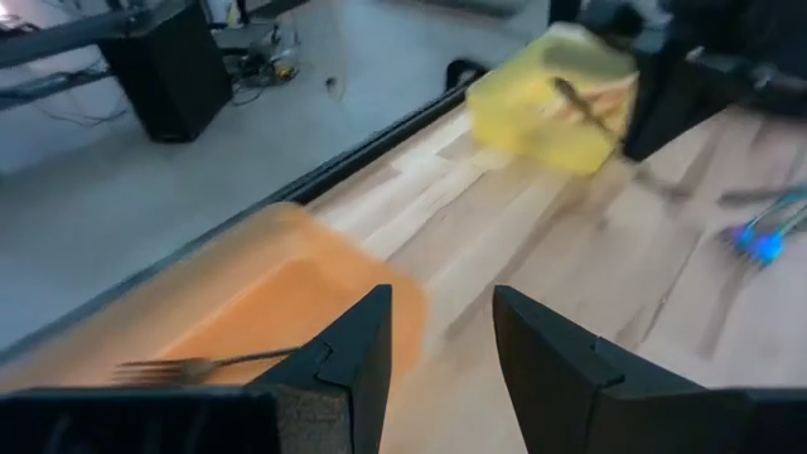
(1) How much farther forward along the tool axis is the orange tray near 271,296 than the fingertips, in centimeters? No need to be exact. Return JSON.
Solution: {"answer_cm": 25}
(2) Which way is the orange tray near 271,296 from the fingertips, left or right, and how far, in centimeters? No need to be exact. Return JSON. Count right as positive.
Solution: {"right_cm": -14}
